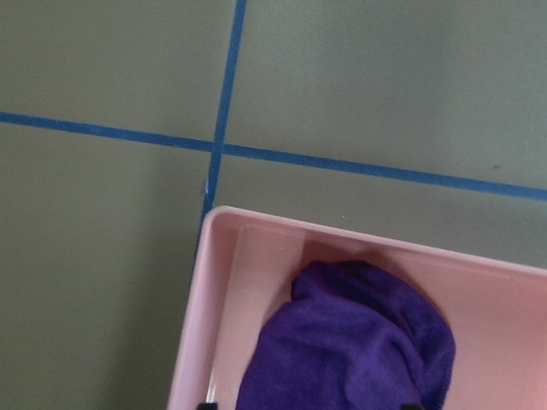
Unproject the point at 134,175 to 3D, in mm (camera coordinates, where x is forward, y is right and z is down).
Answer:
(382, -135, -27)

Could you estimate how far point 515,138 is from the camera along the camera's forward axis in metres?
0.367

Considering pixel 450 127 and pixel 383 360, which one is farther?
pixel 450 127

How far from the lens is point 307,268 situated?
33.0 centimetres

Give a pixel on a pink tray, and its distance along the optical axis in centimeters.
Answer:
(257, 257), 36.5 centimeters

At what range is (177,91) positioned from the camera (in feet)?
1.262

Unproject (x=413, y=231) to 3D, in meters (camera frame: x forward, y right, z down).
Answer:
(0.366, 0.128, 0.025)

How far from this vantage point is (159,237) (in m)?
0.377

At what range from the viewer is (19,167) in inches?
15.28

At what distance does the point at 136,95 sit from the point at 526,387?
1.479ft

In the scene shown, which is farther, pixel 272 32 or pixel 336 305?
pixel 272 32

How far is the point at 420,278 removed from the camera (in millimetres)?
359

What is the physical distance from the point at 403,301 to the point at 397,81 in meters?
0.204

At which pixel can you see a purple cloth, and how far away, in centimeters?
(359,342), 30.9 centimeters

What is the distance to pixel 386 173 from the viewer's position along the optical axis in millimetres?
370

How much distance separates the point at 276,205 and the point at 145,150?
13.7 cm

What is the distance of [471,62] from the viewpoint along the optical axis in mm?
373

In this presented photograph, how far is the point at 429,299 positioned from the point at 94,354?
316 mm

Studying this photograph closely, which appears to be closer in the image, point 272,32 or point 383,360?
point 383,360
